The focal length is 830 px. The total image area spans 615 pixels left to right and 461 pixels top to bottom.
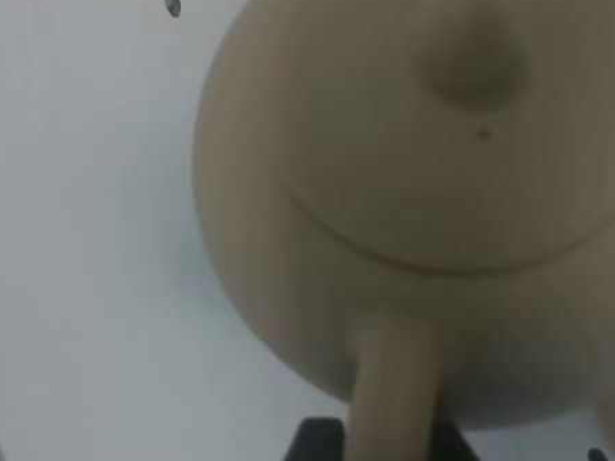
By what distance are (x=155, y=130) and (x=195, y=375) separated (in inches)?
3.11

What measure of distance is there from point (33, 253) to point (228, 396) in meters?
0.09

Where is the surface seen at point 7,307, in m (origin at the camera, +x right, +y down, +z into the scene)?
(-0.111, 0.029, 0.320)

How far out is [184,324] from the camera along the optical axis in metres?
0.27

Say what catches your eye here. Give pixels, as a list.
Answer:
- teapot (466,149)

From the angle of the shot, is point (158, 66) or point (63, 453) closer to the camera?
point (158, 66)

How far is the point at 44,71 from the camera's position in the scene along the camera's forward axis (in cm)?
26.9

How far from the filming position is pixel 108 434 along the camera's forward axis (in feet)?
1.00

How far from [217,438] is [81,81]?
0.12 metres

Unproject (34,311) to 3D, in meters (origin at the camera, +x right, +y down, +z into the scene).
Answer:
(-0.098, 0.029, 0.310)

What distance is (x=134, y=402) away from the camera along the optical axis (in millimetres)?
291

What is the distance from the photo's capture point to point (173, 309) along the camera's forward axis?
26.7 cm

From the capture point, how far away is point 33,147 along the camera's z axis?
0.28m

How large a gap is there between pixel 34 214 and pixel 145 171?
0.200 feet

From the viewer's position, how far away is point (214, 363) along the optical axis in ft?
0.85

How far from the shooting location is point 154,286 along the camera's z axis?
0.27 meters
